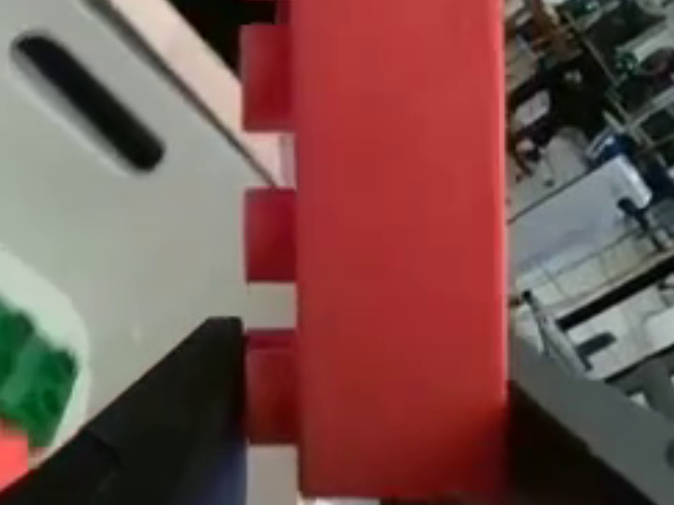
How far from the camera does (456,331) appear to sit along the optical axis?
86mm

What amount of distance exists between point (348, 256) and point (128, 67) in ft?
0.626

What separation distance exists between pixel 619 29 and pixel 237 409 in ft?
17.628

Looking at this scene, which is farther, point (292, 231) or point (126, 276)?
point (126, 276)

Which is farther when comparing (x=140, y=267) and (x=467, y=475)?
(x=140, y=267)

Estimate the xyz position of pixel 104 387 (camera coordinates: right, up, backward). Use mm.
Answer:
(-76, -43, -288)

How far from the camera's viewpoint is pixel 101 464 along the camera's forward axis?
0.068 meters

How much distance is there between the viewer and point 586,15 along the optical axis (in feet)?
17.178

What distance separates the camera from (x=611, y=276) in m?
4.297

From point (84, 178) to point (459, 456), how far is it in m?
0.213

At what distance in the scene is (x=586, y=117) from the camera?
5.329 meters

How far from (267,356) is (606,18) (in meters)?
5.468

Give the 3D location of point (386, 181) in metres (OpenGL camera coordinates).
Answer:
(0.004, 0.007, -0.084)

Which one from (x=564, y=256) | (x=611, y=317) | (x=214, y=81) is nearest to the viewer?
(x=214, y=81)

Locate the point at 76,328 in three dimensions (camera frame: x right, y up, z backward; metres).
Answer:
(-0.087, -0.025, -0.295)

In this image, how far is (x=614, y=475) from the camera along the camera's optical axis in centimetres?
7.0

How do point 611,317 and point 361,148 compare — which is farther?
point 611,317

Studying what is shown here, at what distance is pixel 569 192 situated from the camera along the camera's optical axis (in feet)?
8.527

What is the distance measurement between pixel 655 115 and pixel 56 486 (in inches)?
208.02

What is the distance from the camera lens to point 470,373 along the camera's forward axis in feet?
0.282

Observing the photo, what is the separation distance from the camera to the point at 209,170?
0.276 meters

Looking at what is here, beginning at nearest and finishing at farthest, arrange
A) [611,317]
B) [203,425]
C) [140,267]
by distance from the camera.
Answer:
[203,425]
[140,267]
[611,317]

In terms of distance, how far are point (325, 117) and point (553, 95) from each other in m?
5.540
